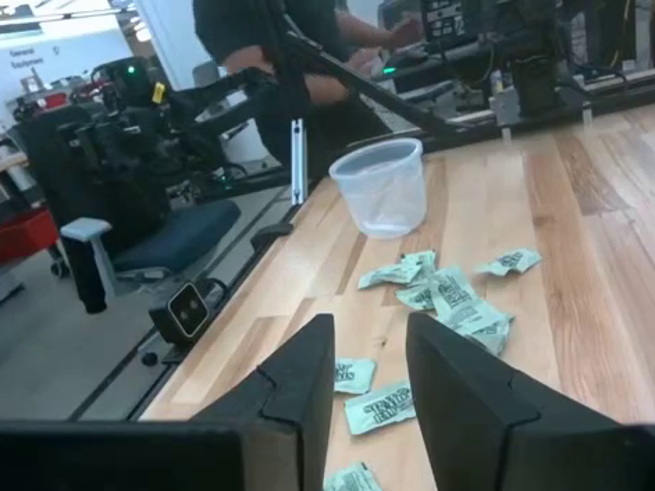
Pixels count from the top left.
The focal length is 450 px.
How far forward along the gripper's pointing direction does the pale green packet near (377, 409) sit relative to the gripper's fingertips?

5.6 inches

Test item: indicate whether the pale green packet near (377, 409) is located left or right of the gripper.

Right

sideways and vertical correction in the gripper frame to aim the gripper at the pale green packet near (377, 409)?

Right by 0.8 inches and down by 5.6 inches

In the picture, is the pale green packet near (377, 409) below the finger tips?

Yes

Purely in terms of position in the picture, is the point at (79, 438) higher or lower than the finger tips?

Lower

